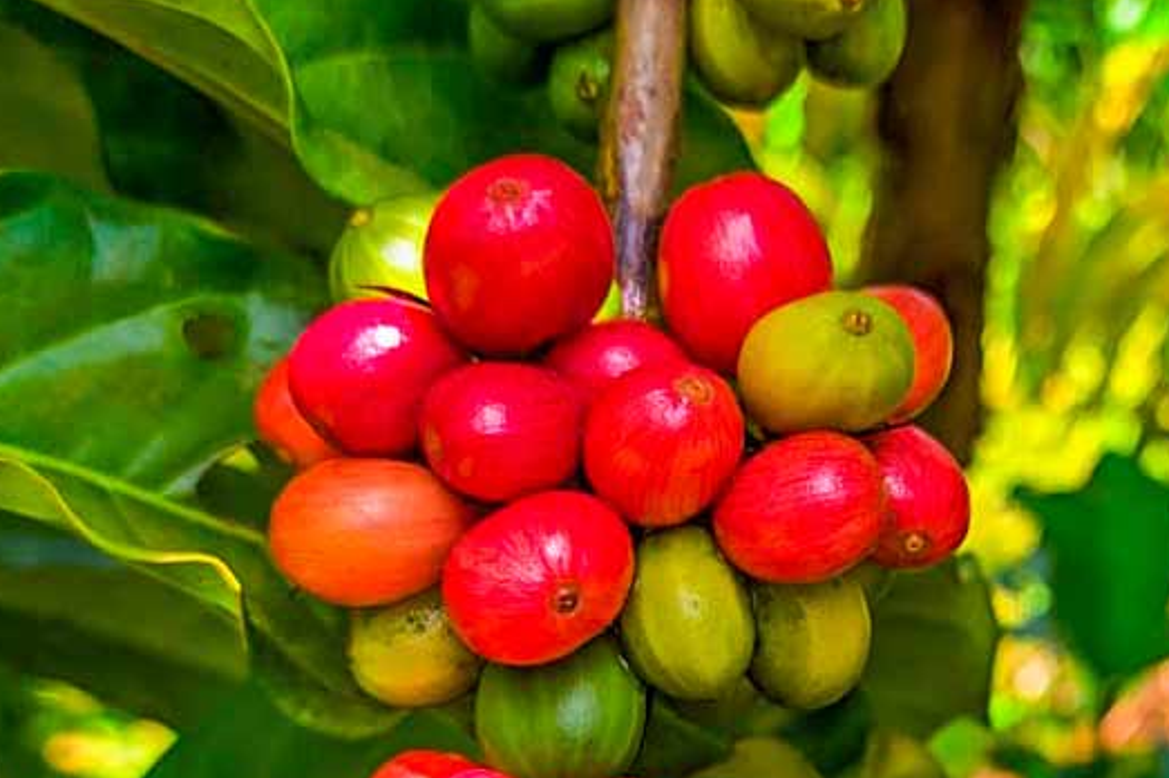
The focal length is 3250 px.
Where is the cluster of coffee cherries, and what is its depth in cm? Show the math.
Position in the image: (609, 463)
Opposite edges: (273, 506), (926, 432)
Apparent size = √((926 − 273)² + (506 − 432)²) = 657 px
Physical size ≈ 4.9 cm
Depth = focal length × physical size / apparent size = 3250 × 4.9 / 657 = 24.2 cm
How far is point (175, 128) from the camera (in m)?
0.313
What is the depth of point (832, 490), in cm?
23.6
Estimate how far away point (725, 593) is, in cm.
24.2
